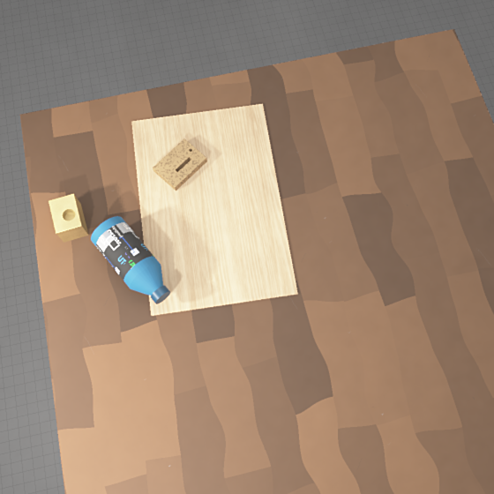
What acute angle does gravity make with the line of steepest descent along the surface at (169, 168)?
90 deg
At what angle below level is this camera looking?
71 deg
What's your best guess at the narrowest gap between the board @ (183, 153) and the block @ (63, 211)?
5 inches
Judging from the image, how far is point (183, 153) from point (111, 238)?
8 inches
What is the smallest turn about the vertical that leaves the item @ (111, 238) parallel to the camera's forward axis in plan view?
40 deg
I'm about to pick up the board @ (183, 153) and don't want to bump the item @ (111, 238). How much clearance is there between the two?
4 inches
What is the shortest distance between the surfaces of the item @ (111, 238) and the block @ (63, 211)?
1 inch
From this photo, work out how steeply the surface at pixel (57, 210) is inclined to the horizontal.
1 deg
